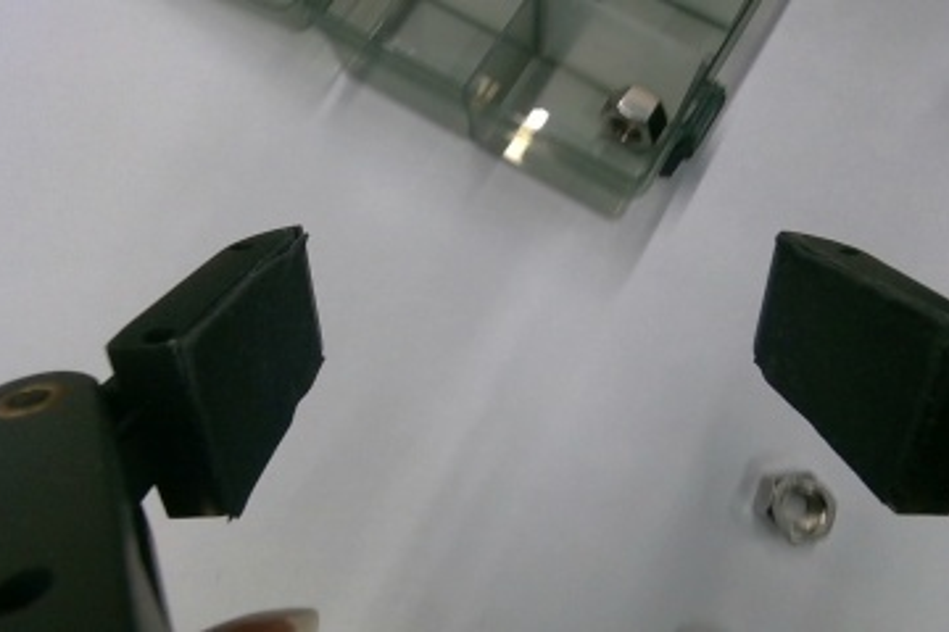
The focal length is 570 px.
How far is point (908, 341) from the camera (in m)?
0.07
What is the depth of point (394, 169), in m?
0.22
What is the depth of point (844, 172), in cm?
21.6
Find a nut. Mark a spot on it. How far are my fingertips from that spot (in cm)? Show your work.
Where the fingertips would meet: pixel (531, 291), depth ≈ 10.8 cm
Nut: pixel (631, 111), depth ≈ 20.2 cm
Forward = object depth − fingertip depth = 20.2 − 10.8 = 9.4 cm
Right of the fingertips ≈ 3.9 cm
Down from the fingertips ≈ -6.8 cm
Straight-line distance = √(forward² + right² + down²) = √(9.4² + 3.9² + (-6.8)²) = 12.2 cm
